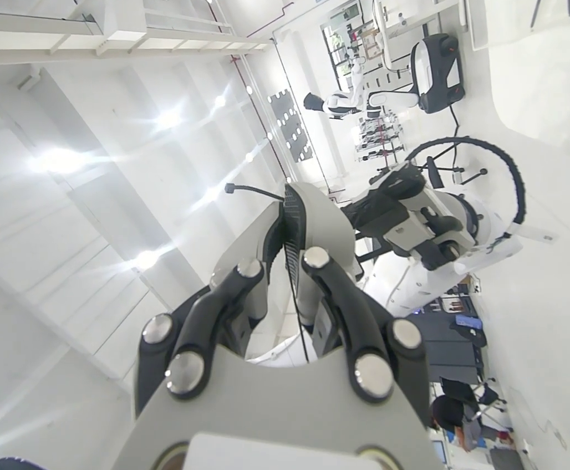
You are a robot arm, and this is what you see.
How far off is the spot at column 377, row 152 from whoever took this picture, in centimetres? It's 515.5 centimetres away.
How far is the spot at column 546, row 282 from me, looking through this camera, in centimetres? I'd estimate 175.8 centimetres.
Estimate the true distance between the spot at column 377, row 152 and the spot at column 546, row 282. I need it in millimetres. Looks like 4011 millimetres.
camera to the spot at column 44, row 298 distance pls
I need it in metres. The depth is 3.720 metres.
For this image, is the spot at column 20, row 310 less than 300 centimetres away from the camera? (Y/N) N.
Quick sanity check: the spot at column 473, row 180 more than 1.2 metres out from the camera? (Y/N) Y.
